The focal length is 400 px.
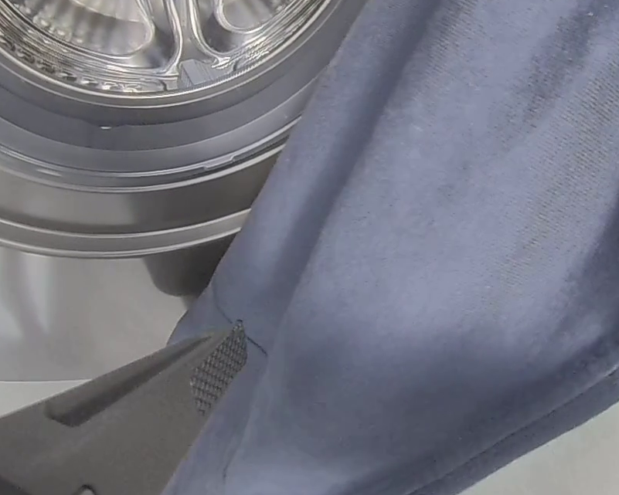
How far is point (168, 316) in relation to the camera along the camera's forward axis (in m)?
0.389

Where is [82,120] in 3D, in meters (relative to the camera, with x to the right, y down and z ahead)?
(-0.168, -0.080, 0.274)

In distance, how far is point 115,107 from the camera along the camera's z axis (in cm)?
29.1

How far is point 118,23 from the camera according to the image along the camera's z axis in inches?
17.03

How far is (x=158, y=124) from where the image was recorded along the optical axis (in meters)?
0.293

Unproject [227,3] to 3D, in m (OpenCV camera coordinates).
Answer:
(-0.120, -0.298, 0.455)

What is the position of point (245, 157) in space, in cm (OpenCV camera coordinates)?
(-4.6, -6.1, 28.3)

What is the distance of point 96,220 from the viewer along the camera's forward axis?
282mm

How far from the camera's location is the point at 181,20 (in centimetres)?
45.4

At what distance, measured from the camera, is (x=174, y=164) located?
0.268 m

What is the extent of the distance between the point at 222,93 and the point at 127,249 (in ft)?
0.455

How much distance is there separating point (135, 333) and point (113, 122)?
0.197 meters

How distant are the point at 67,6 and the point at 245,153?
33.1 centimetres

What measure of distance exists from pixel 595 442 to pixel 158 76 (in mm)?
891

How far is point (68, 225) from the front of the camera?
278 millimetres

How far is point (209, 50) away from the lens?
0.495 m
